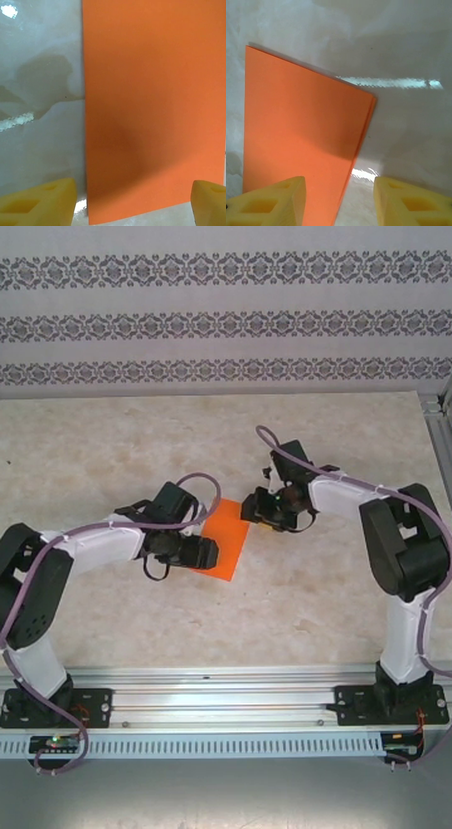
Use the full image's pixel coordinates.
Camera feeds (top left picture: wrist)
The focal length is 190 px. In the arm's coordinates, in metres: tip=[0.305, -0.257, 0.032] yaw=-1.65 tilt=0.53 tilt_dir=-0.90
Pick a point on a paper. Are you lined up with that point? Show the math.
Paper: at (155, 97)
Spot straight below the gripper: (122, 175)
Gap right in the picture: about 0.021 m
Gap up in the picture: about 0.045 m
Picture right, in the arm's axes = (cos(yaw), sin(yaw)) = (cos(-1.65), sin(-1.65)) = (-0.079, -0.997)
Picture up, in the arm's axes = (-sin(yaw), cos(yaw)) = (0.997, -0.079)
Move = gap right * picture right + gap up * picture up = 0.021 * (-0.079, -0.997) + 0.045 * (0.997, -0.079) = (0.043, -0.024) m
Target = tip + move = (0.305, -0.257) + (0.043, -0.024) = (0.348, -0.281) m
Distance to move = sqrt(0.043^2 + (-0.024)^2) = 0.049 m
Lined up (within 0.02 m)? 0.049 >= 0.02, so no
